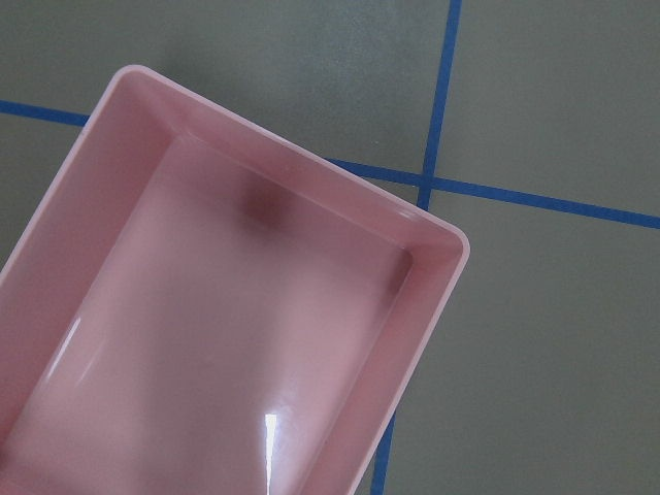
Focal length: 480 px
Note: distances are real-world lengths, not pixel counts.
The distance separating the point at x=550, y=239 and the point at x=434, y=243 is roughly thirteen centimetres.
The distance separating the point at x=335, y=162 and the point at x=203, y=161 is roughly eleven centimetres.
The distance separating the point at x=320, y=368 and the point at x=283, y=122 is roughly twenty centimetres.
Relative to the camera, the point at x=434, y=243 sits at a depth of thirty-three centimetres.
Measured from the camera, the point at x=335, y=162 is forty centimetres away.
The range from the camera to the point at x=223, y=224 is thirty-eight centimetres.
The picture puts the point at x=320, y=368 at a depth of thirty-eight centimetres.
